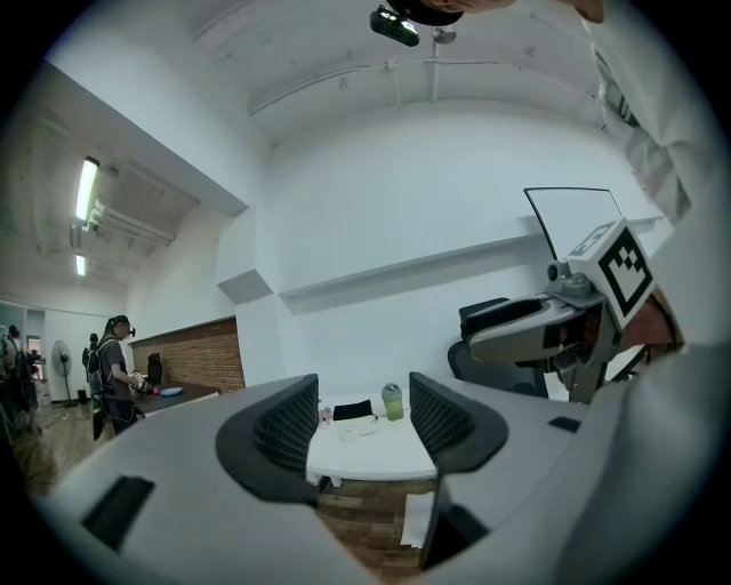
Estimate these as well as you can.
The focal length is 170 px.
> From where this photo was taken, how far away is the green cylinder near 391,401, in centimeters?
Roughly 62.4 cm.
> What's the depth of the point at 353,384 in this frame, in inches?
The point at 353,384 sits about 41.1 in away.
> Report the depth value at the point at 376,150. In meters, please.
Roughly 1.120 m from the viewpoint.
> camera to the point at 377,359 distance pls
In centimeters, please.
Maybe 104.4 cm.
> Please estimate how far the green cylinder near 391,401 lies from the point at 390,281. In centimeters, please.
About 70.5 cm apart.
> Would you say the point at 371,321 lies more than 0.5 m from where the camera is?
yes
